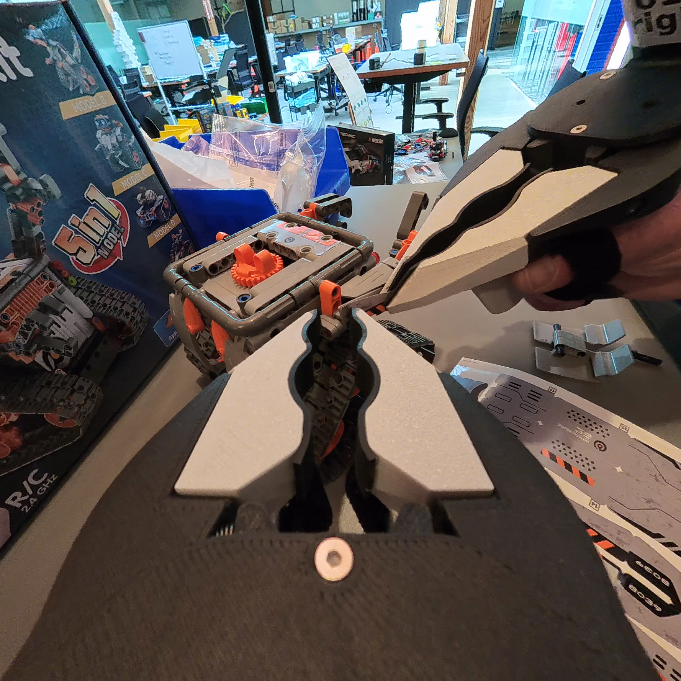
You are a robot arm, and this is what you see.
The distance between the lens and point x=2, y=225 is 17.2 cm.
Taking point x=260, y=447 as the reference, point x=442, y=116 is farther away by 246.2 cm.
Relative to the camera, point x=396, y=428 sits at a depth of 7.6 cm.
